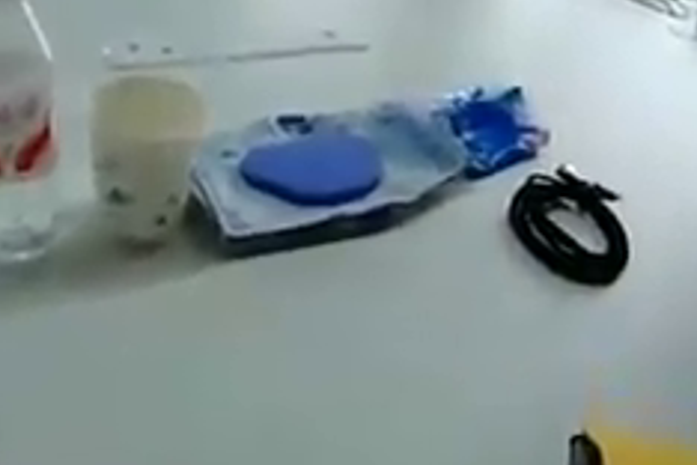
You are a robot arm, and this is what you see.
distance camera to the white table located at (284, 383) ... 0.303 m
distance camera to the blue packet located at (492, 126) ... 0.553 m
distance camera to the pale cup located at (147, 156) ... 0.333 m
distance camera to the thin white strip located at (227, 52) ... 0.625 m
